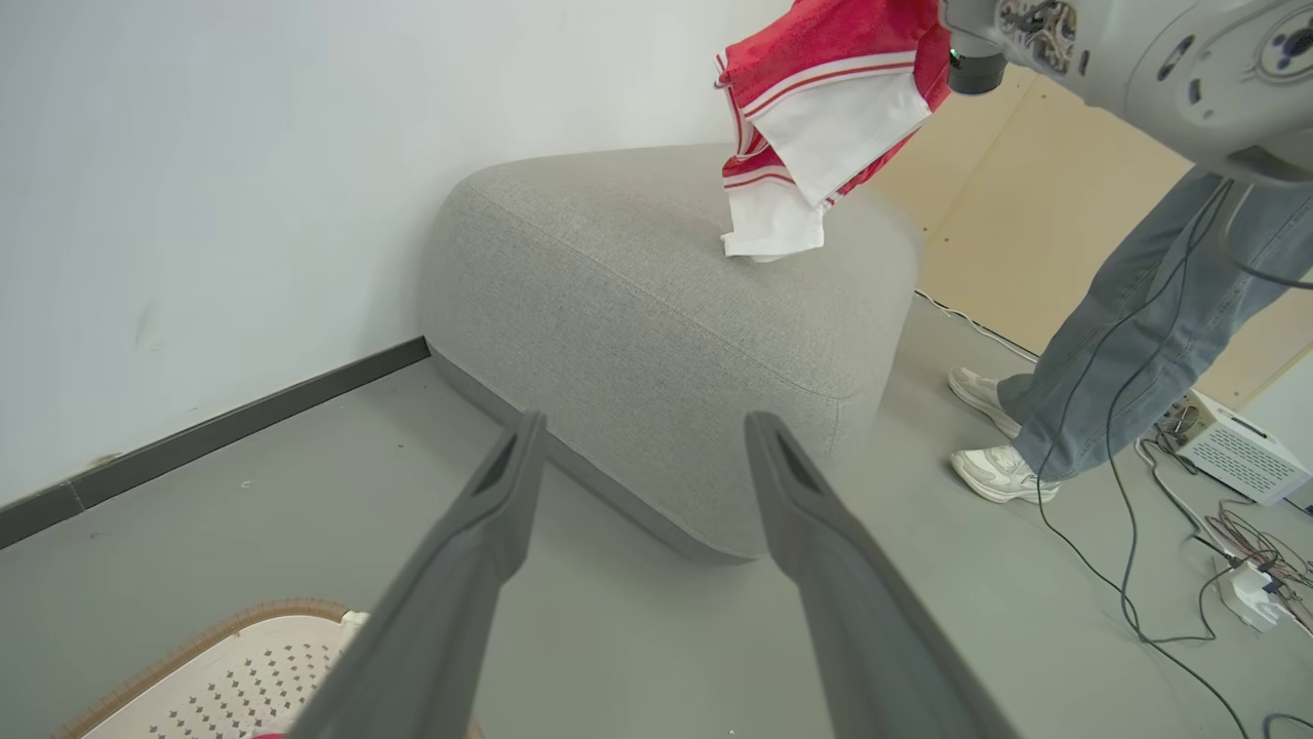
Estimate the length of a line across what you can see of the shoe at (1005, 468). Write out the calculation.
Real span: about 11.0 cm
Opposite edges: (1005, 445), (1005, 501)
Span in pixels = 501 - 445 = 56 px
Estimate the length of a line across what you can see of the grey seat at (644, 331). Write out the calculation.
Real span: about 54.6 cm
Opposite edges: (424, 262), (877, 405)
Span in pixels = sqrt((877 - 424)^2 + (405 - 262)^2) = 475 px
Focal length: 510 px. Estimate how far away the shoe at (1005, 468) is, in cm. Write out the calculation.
Depth = focal length * real span / span in pixels = 510 * 11.0 / 56 = 100.2 cm
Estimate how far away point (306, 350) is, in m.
0.613
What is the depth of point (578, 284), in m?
0.522
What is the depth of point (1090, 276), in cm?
161.5
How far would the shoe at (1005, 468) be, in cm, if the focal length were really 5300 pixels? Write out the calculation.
Depth = focal length * real span / span in pixels = 5300 * 11.0 / 56 = 1041.1 cm
